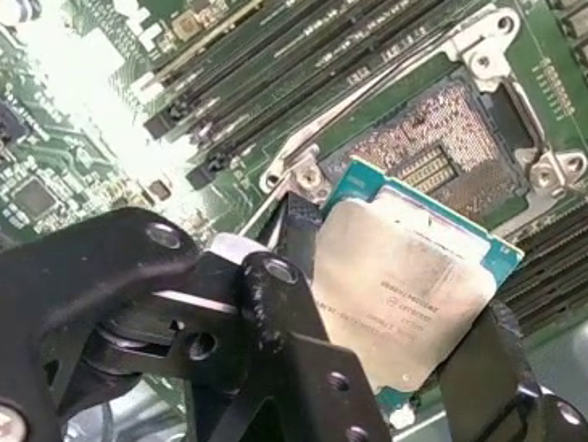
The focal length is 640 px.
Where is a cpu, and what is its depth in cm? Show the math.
Position in the image: (400, 278)
Endpoints: (314, 246), (463, 336)
Span in pixels = sqrt((463 - 314)**2 + (336 - 246)**2) = 174 px
True span ~ 4.1 cm
Depth = focal length * true span / span in pixels = 640 * 4.1 / 174 = 15.1 cm
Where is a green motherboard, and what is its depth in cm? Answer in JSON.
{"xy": [79, 12], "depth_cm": 20.2}
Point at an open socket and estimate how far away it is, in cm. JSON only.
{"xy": [456, 134], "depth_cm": 22.3}
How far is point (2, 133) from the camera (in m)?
0.218
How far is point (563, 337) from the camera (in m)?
0.266
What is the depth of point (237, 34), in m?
0.205
